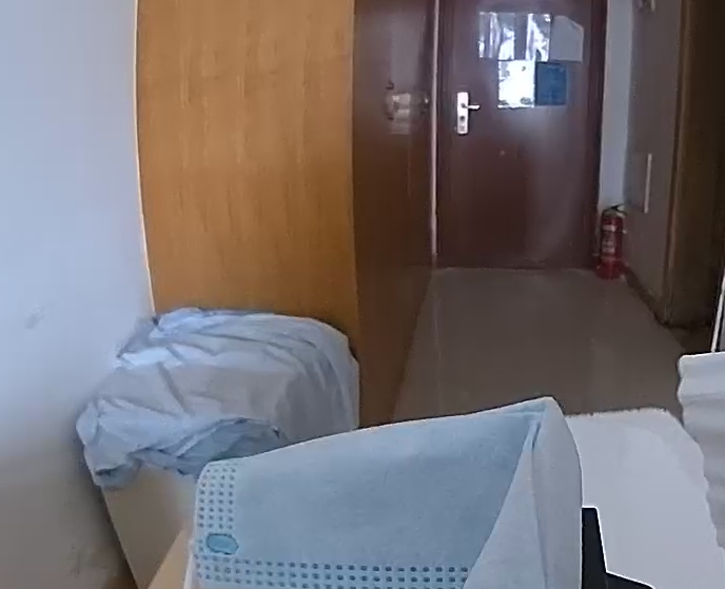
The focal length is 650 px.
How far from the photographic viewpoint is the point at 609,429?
31.9cm

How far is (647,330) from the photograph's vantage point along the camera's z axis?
2.921 meters

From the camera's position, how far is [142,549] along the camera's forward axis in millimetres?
1388

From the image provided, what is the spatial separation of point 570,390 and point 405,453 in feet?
7.847

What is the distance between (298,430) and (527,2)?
3.281m

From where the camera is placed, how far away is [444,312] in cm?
336.7

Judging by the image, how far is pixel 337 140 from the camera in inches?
61.71

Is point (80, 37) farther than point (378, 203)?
No

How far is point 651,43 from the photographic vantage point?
314.1 centimetres

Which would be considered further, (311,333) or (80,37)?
(311,333)

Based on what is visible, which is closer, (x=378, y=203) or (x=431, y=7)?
(x=378, y=203)

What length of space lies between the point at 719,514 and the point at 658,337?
2.967 m

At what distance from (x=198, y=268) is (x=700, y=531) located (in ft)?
5.244

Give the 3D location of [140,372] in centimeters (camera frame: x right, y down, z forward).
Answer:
(-53.9, 16.9, 148.5)

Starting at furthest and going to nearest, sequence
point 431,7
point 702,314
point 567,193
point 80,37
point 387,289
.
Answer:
point 567,193 → point 431,7 → point 702,314 → point 387,289 → point 80,37

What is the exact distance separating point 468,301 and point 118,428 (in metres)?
2.455

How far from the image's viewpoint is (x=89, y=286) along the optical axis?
1442 millimetres

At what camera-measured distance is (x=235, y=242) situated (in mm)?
1683

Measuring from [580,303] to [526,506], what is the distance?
137.49 inches

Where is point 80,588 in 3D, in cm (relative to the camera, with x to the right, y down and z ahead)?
(-68.0, 61.5, 126.4)

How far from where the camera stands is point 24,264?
1198 millimetres

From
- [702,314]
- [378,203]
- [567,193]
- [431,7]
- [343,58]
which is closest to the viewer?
[343,58]

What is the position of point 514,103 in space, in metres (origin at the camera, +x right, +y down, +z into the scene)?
(0.888, -1.191, 3.825)
